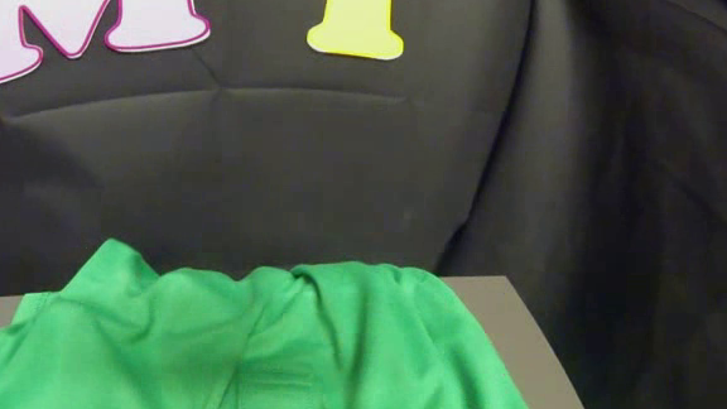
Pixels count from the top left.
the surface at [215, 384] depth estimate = 14.6 cm
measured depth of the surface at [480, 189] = 80.8 cm
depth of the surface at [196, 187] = 63.5 cm
